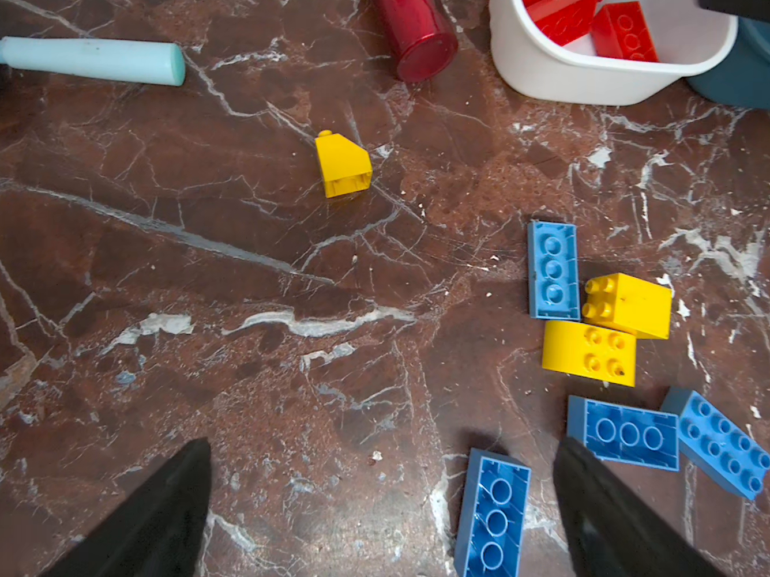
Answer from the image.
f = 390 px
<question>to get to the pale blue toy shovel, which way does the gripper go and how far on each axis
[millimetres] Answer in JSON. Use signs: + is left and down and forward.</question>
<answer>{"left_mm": 232, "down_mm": -76, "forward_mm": 210}</answer>
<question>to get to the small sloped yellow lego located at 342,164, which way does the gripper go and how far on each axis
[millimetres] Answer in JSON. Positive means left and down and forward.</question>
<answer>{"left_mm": 22, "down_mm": -17, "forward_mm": 184}</answer>
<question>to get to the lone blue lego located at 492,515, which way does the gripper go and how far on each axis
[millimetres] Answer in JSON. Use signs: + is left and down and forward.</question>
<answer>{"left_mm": -68, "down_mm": 154, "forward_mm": 77}</answer>
